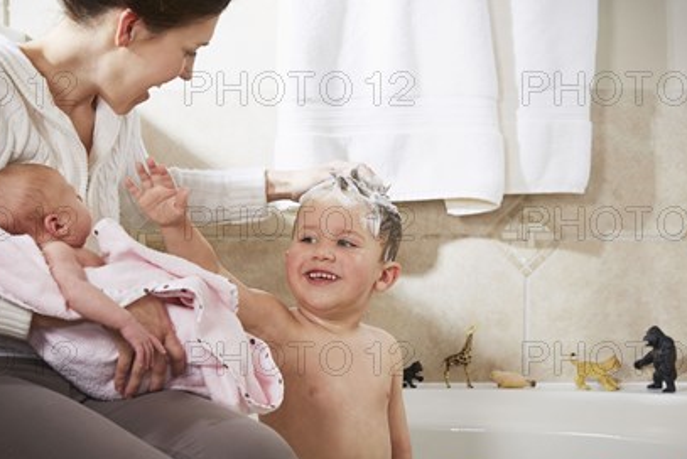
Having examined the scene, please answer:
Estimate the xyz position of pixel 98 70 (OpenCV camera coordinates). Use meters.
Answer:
(-0.32, -0.21, 1.56)

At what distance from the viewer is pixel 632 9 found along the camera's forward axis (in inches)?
85.8

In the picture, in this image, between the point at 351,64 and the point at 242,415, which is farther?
the point at 351,64

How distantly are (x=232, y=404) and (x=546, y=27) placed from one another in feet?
3.31

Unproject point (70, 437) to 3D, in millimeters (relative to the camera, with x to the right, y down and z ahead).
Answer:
(-282, 215, 1226)

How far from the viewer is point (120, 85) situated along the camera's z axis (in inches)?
62.2

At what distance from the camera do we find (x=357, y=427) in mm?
1600

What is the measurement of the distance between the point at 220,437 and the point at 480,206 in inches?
36.9

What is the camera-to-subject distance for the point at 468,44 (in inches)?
81.0

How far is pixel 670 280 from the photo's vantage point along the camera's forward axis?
220 cm

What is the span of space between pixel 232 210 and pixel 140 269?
0.49 meters

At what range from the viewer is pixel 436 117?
2.07 metres

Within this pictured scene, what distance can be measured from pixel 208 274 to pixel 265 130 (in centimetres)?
77

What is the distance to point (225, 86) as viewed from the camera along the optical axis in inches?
85.0

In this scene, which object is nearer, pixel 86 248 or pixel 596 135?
pixel 86 248

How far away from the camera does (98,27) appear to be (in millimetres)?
1536

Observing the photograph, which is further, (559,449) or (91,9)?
(559,449)

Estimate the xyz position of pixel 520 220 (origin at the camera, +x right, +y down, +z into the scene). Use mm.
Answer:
(323, -17, 2182)

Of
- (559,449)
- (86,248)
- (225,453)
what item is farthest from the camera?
(559,449)

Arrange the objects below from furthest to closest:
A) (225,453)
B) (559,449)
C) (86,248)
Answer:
(559,449) → (86,248) → (225,453)

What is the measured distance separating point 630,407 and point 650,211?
0.37 m

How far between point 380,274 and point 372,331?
0.08m

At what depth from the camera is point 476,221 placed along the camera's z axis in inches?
85.8
